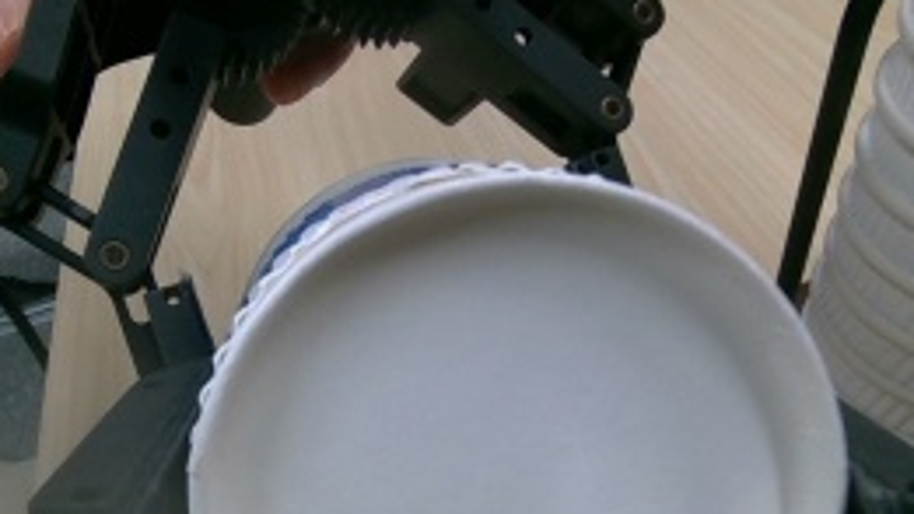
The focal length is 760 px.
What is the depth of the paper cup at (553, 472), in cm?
7.5
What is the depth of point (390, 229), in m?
0.071
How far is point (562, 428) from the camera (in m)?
0.077
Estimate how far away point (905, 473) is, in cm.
7.6
